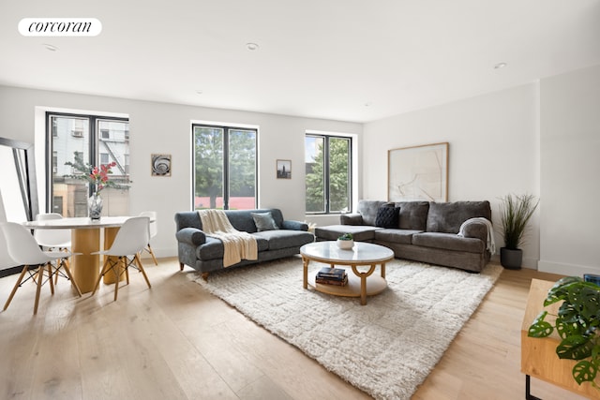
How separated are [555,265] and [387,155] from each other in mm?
3229

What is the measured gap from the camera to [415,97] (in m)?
4.65

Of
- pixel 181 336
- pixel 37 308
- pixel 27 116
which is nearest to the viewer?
pixel 181 336

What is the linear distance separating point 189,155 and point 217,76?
1779mm

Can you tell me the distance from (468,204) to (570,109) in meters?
1.71

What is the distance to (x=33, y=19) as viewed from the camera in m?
2.48

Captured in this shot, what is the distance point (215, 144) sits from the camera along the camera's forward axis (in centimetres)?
541

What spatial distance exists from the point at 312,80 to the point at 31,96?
4.07 m

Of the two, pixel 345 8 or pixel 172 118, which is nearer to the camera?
pixel 345 8

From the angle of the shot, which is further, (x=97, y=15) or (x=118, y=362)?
(x=97, y=15)

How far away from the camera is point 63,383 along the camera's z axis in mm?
1614

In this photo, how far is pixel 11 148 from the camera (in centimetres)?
382

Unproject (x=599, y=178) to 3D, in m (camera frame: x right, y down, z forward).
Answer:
(3.71, -0.27, 3.46)

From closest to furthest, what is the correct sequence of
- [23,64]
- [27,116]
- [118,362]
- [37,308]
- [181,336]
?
[118,362] < [181,336] < [37,308] < [23,64] < [27,116]

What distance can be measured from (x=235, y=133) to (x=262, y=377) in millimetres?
4691

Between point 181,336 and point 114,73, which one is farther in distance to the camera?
point 114,73

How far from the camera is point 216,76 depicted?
368cm

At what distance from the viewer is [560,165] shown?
12.3 ft

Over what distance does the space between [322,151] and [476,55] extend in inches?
144

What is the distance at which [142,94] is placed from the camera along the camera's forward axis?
432 cm

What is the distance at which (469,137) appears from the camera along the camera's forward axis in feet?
15.5

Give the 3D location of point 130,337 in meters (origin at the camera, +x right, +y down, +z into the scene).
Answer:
(-1.28, 1.04, 2.12)

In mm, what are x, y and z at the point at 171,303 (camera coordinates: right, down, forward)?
(-1279, 1032, 2771)
